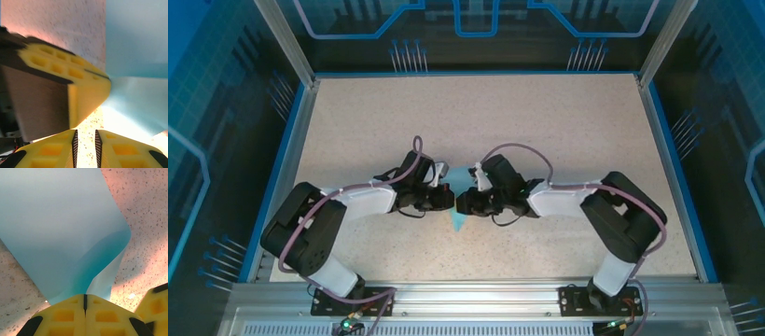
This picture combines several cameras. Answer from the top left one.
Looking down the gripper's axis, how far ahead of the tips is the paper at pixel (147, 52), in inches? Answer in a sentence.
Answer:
The approach depth from the fingertips to the paper at pixel (147, 52) is about 1.4 in.
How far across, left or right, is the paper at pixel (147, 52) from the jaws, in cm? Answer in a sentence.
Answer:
Measured sideways from the fingers, the position of the paper at pixel (147, 52) is 4.6 cm to the right.
